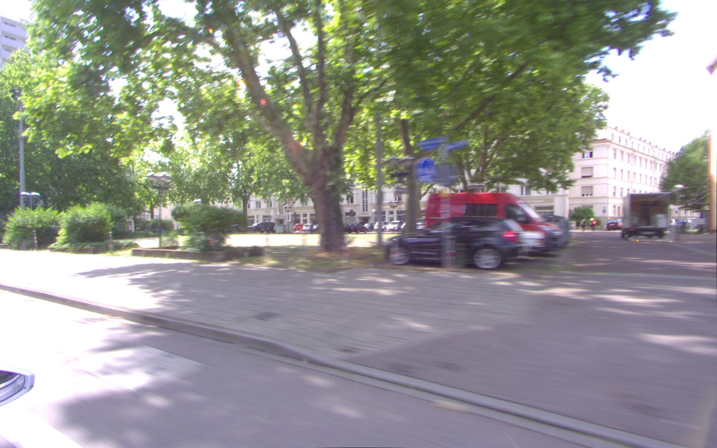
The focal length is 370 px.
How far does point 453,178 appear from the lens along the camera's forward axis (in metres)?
9.34

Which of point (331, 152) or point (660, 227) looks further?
point (660, 227)

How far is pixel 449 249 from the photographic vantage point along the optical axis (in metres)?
9.41

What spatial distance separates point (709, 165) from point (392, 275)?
3705 centimetres

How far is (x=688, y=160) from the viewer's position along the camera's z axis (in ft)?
110

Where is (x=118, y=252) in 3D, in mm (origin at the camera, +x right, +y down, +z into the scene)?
(-11004, 973, 16749)

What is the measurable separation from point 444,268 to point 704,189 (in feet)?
121

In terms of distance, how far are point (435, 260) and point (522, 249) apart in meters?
2.30

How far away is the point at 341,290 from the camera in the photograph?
7722 mm

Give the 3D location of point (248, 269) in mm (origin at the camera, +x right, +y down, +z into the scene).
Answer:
(-3234, 1095, 10731)

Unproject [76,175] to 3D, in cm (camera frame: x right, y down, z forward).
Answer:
(-3260, -613, 4236)

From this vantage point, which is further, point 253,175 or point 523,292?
point 253,175

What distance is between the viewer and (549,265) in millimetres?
11390

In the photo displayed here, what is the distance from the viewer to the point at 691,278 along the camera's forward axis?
8.24m

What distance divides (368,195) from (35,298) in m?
63.2

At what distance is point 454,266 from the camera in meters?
11.0

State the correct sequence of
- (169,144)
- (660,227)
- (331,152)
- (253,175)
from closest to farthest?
(331,152), (169,144), (660,227), (253,175)

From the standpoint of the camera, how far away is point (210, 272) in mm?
10539

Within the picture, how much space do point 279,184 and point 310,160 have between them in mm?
32451

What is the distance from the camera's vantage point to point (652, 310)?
18.5ft

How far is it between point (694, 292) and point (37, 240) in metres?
29.8

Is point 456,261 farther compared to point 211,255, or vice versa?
point 211,255

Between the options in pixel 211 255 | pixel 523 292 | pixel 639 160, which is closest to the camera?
pixel 523 292
